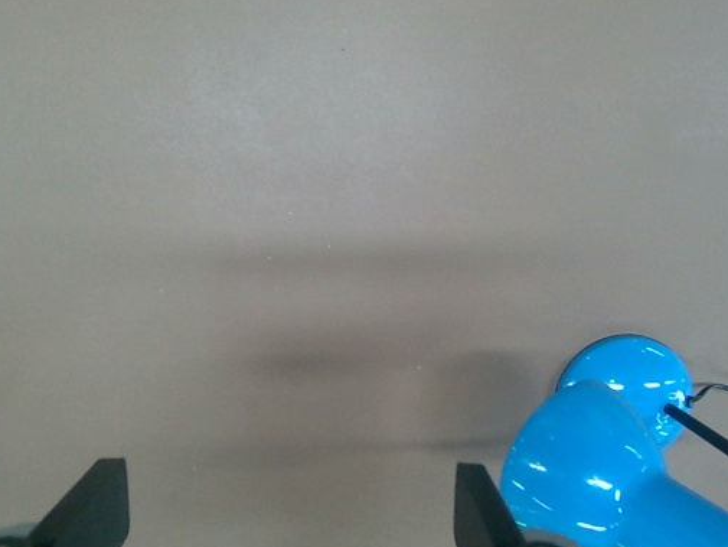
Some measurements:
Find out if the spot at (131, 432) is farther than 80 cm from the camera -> No.
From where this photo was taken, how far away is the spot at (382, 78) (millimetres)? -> About 520 mm.
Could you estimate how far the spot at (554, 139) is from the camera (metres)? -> About 0.543 m.
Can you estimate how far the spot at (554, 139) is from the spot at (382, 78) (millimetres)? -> About 175 mm.
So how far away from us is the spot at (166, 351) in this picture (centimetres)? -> About 55.0 cm.
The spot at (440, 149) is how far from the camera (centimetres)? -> About 53.6 cm.
